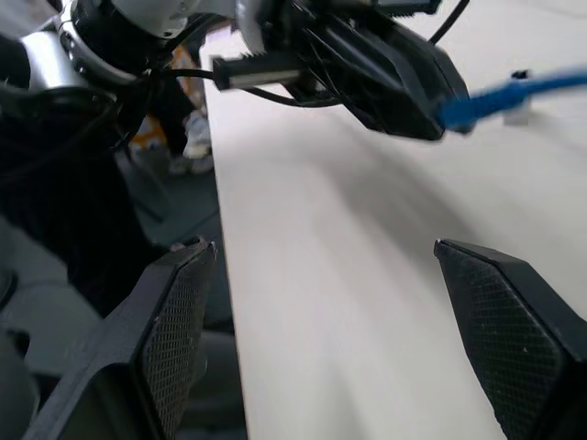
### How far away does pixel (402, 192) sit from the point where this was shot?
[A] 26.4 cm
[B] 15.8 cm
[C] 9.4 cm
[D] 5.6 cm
A

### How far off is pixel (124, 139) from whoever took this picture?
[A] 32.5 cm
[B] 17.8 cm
A

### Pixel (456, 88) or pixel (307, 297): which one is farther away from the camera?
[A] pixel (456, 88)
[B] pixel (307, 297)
B

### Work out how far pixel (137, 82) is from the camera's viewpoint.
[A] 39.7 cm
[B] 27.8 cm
B

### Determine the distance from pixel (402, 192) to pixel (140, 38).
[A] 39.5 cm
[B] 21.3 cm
B

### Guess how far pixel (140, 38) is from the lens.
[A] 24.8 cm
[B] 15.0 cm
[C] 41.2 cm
A

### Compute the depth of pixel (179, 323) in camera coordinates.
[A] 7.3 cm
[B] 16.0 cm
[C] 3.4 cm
A

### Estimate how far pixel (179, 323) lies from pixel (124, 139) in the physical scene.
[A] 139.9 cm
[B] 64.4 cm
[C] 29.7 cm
C

